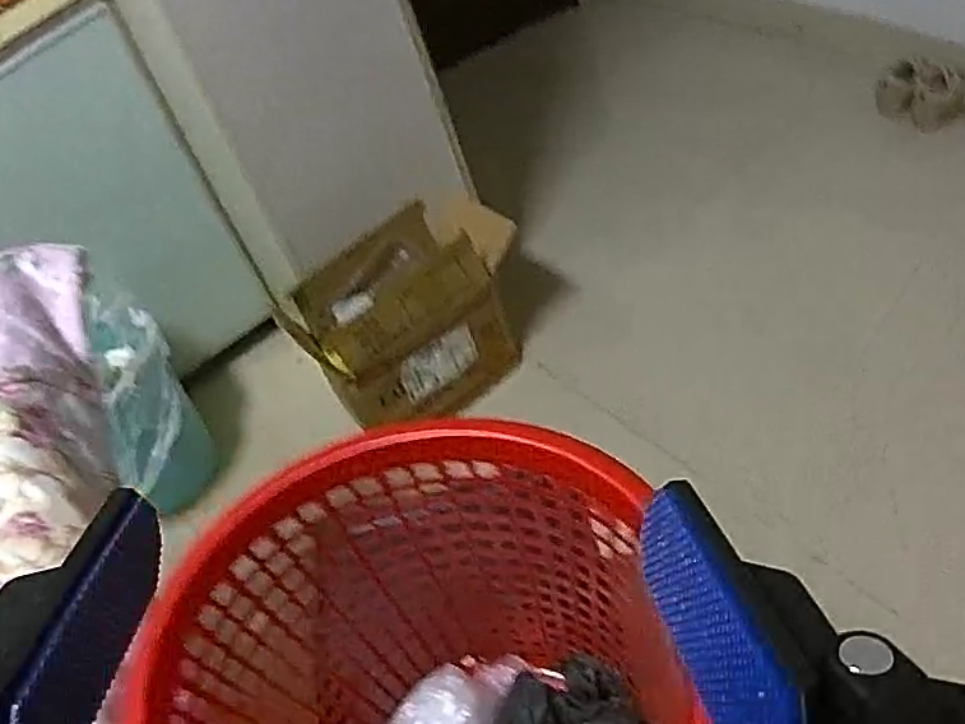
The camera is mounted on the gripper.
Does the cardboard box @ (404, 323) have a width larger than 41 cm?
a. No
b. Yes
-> a
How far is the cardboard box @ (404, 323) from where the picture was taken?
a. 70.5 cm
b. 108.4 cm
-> b
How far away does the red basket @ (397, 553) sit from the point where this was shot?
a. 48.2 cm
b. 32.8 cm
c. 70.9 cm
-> b
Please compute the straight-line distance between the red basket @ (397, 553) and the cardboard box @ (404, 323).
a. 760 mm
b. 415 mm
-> a
